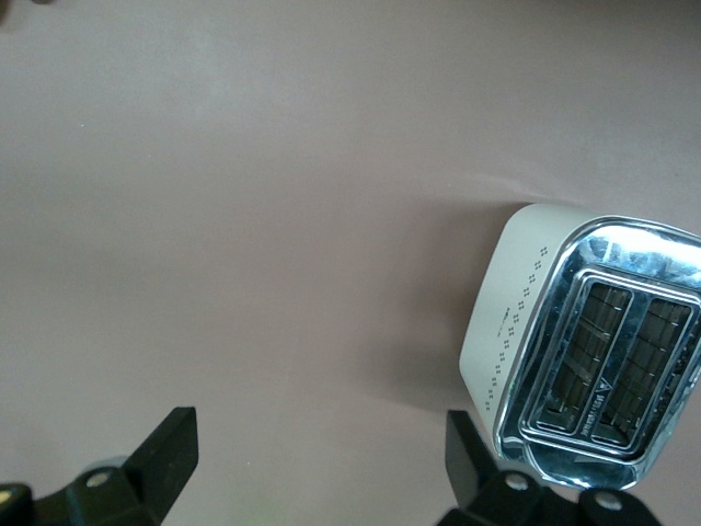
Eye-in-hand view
What's the camera depth reading for the spot at pixel (210,316) in millimetres?
Somewhere near 551 millimetres.

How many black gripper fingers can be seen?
Two

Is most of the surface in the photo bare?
Yes, most of the surface is bare.

i need the depth for the spot at pixel (621,35)
Use millimetres.
The camera is 467 millimetres from the spot at pixel (621,35).

closest to cam between the cream toaster at (515,307) and the spot at pixel (358,421)?
That's the cream toaster at (515,307).

Does the spot at pixel (405,401) lie beyond 290 millimetres of the camera? Reply YES or NO.
YES

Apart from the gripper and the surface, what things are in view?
A white and chrome toaster, and a bit of something dark at the top left edge

